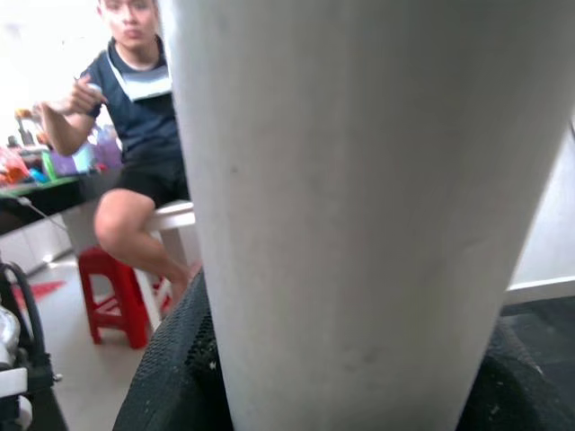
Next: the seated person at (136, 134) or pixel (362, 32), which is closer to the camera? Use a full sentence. For the seated person at (136, 134) versus pixel (362, 32), closer to the camera is pixel (362, 32).
